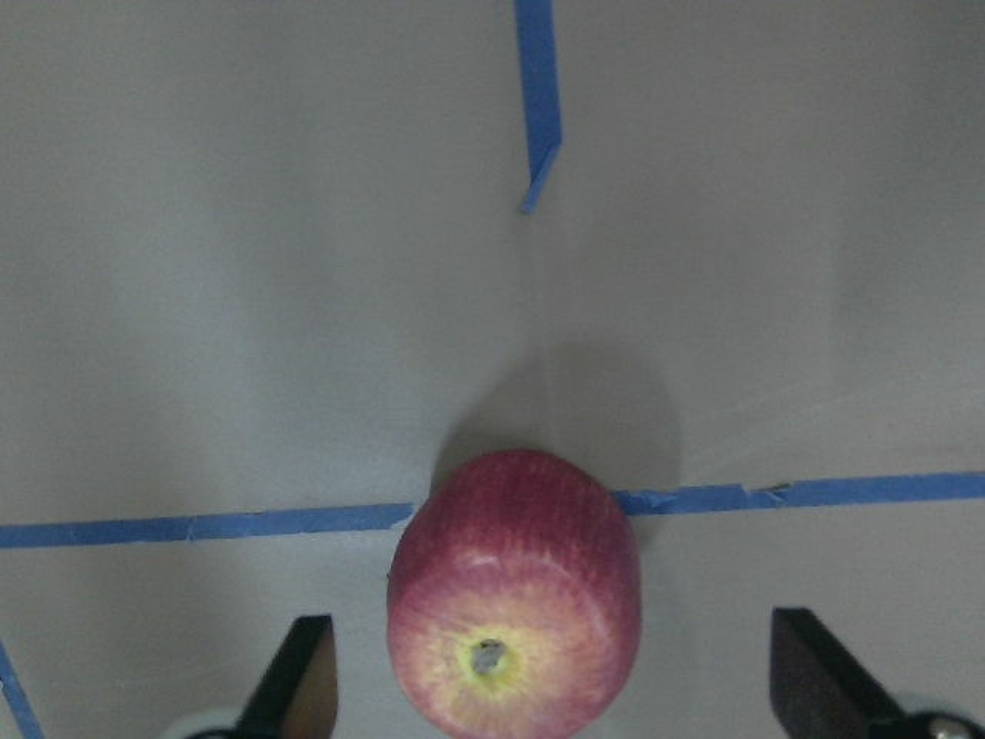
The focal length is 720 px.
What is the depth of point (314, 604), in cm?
26.7
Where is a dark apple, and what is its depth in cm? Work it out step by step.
Pixel: (514, 593)
Edges: (388, 594), (639, 594)
Span in pixels = 639 - 388 = 251 px
True span ≈ 6.9 cm
Depth = focal length · true span / span in pixels = 720 · 6.9 / 251 = 19.8 cm
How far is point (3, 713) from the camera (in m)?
0.30
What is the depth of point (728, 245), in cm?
20.6
